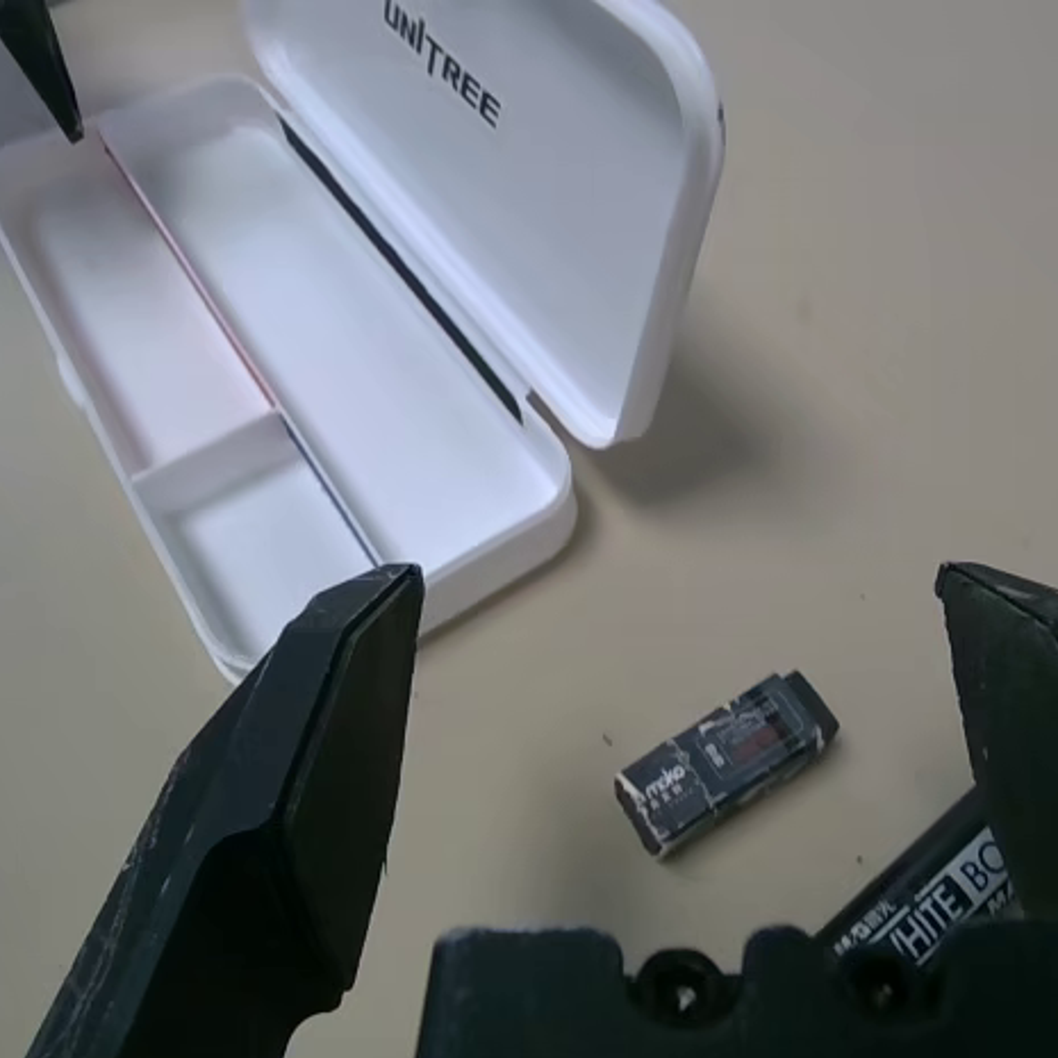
**Question:** How long is it, the small dark block? Tell me briefly.
**Answer:** 4.3 cm end to end.

**Question:** Give the depth of the small dark block relative to the camera. Tell me briefly.
**Answer:** Around 16.6 cm.

**Question:** In the real world, how wide is the small dark block? Tell me briefly.
**Answer:** About 1.6 cm.

